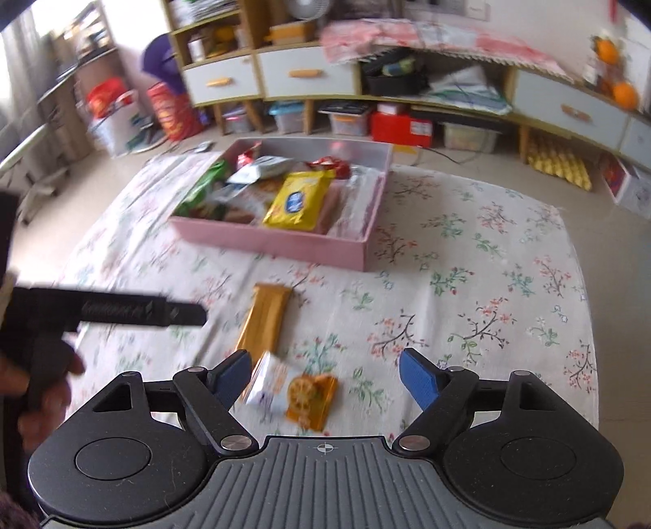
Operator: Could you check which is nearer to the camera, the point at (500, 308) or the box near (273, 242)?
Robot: The point at (500, 308)
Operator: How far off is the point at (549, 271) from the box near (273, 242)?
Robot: 31.8cm
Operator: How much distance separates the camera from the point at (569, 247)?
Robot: 29.9cm
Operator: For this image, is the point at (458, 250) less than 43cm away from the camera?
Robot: Yes
